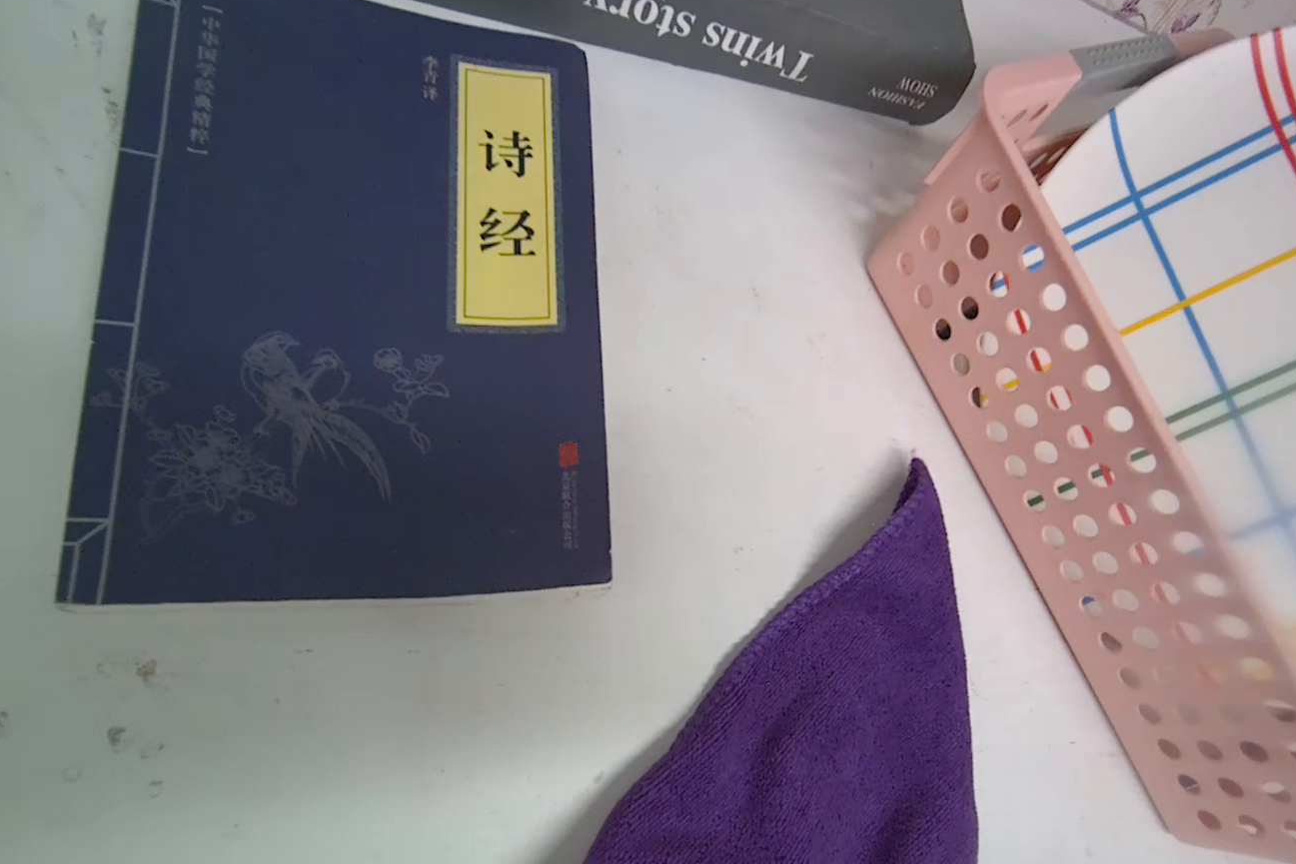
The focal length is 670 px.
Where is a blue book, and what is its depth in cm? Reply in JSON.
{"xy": [343, 418], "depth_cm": 18.7}
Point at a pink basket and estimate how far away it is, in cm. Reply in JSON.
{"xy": [1255, 771], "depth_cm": 23.8}
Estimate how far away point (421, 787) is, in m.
0.180
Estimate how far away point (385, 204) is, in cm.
20.6
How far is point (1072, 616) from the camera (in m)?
0.273
